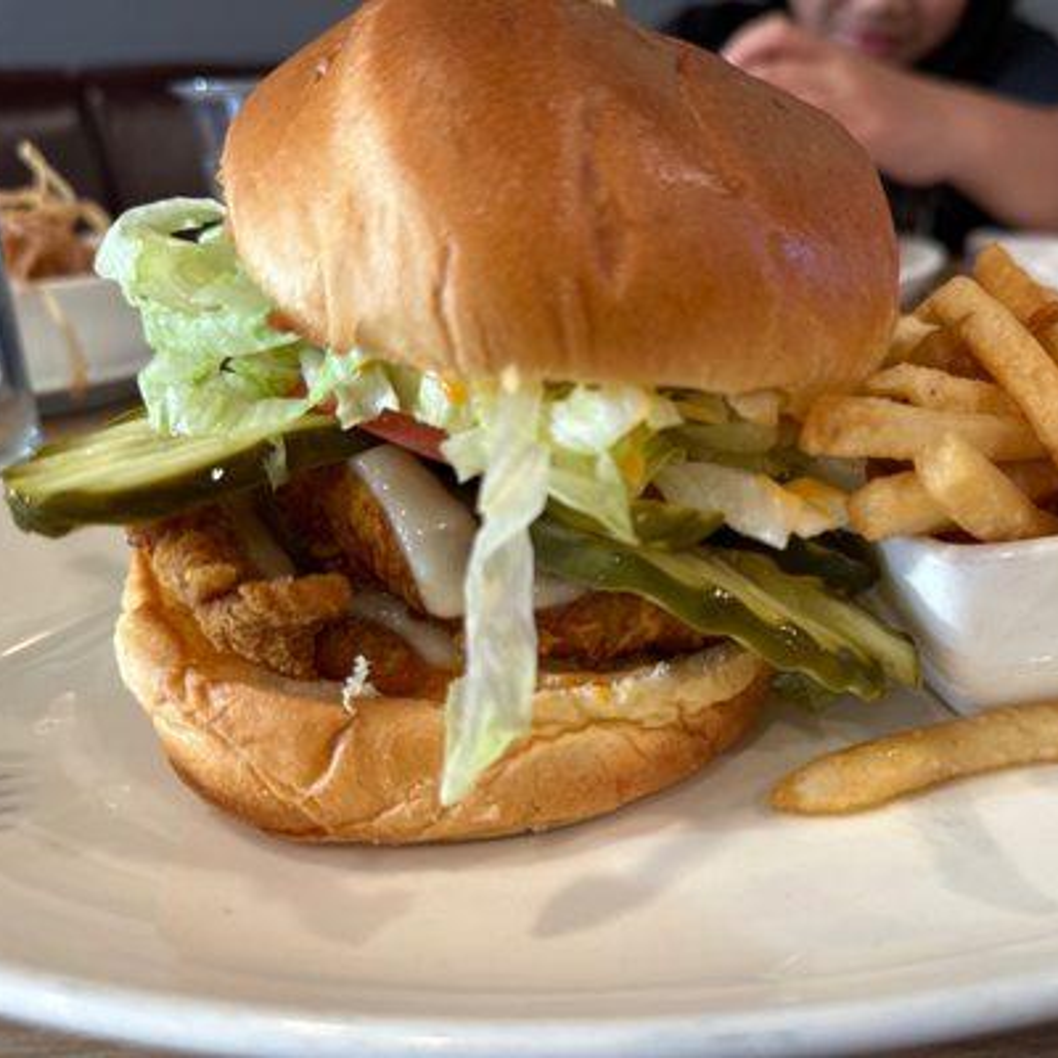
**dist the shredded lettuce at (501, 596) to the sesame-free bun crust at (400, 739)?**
Somewhere around 3.3 cm.

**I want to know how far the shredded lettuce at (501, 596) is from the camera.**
Maybe 31.0 cm.

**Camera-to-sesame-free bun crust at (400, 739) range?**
About 32.4 cm from the camera.

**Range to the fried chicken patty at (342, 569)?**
The depth is 36.0 cm.

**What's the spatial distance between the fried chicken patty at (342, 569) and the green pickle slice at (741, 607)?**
My estimate is 7.6 cm.

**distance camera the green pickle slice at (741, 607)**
It's roughly 33.7 cm from the lens.

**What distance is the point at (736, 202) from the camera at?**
32.1 cm.

